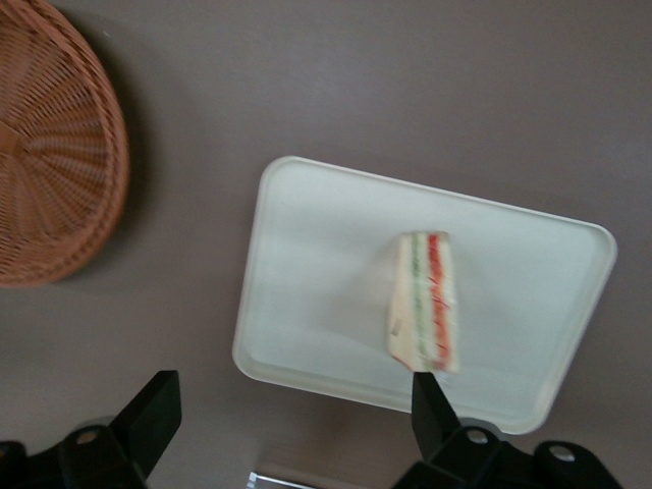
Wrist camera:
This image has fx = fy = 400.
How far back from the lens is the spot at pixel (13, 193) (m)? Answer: 0.423m
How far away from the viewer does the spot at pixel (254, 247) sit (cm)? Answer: 43.8cm
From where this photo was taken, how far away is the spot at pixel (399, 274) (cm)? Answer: 42.6cm
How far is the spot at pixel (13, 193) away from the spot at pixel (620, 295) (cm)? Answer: 67.0cm
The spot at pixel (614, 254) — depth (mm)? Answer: 419mm
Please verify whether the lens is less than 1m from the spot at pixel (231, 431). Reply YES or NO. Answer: YES
